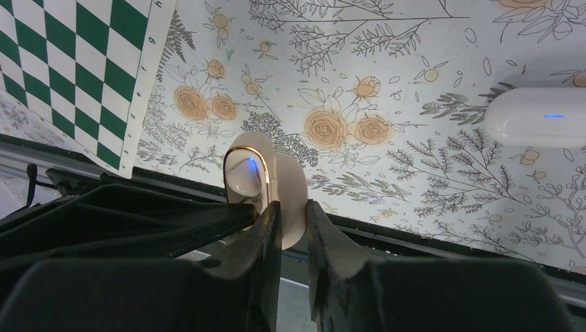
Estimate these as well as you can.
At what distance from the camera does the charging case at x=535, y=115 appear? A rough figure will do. 19 cm
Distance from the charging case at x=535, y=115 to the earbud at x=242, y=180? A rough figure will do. 19 cm
